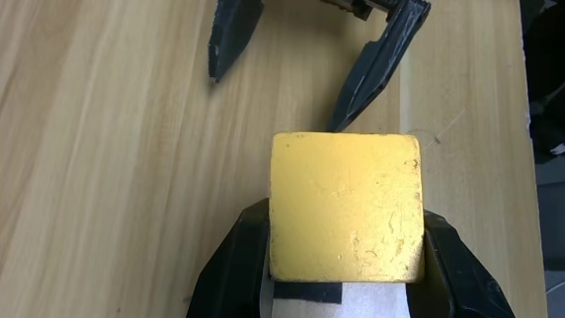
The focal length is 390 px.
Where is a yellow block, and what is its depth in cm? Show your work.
Pixel: (348, 210)
Opposite edges: (270, 206), (422, 209)
Apparent size = √((422 − 270)² + (209 − 206)²) = 152 px
True size ≈ 4.1 cm
Depth = focal length × true size ÷ apparent size = 390 × 4.1 ÷ 152 = 10.5 cm
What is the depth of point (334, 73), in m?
0.269
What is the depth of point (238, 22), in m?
0.225
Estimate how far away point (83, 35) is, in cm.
26.2
